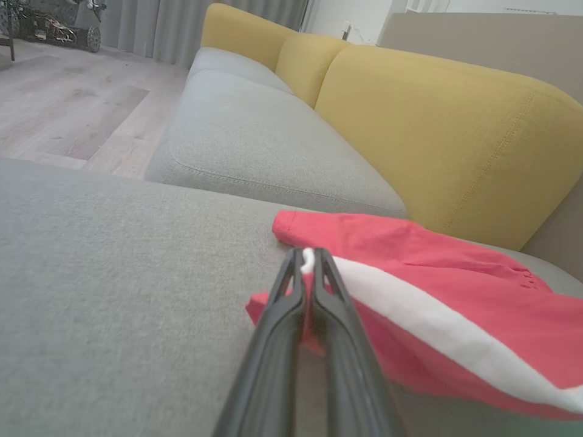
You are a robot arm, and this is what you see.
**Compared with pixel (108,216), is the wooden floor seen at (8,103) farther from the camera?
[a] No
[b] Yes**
b

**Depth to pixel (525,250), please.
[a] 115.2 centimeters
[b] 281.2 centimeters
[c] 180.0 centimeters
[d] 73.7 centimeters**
d

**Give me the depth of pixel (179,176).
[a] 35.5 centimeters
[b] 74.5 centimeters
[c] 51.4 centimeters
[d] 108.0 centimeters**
c

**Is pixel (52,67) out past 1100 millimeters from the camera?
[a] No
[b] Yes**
b

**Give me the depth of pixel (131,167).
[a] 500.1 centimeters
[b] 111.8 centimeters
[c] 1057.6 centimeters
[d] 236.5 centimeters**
b

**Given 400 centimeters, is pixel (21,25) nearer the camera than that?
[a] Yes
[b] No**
a

